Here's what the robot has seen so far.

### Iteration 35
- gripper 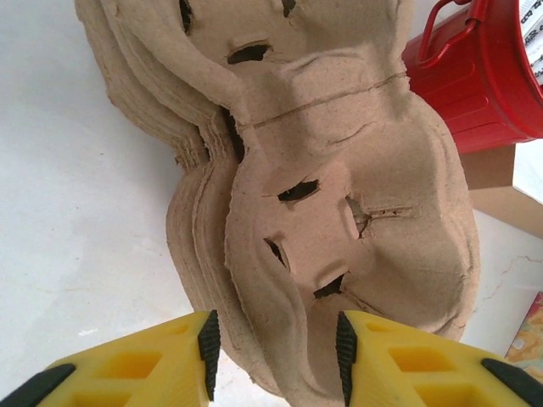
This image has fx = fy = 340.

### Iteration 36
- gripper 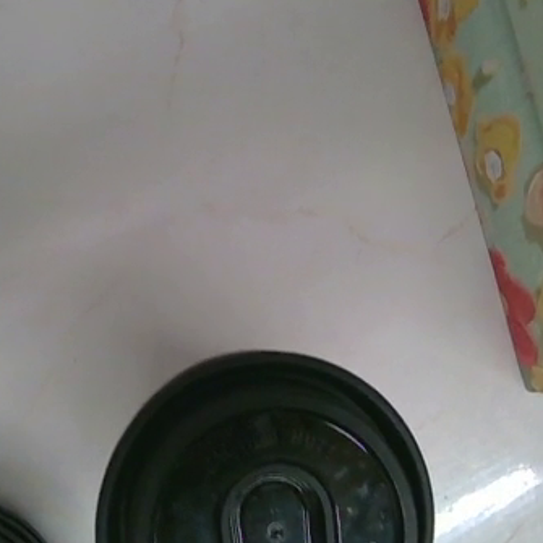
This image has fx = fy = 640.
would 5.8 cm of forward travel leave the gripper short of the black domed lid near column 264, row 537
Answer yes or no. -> No
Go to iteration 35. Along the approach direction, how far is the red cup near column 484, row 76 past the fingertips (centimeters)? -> Roughly 11.1 cm
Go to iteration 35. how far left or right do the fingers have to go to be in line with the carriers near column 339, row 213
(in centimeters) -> 3.0 cm right
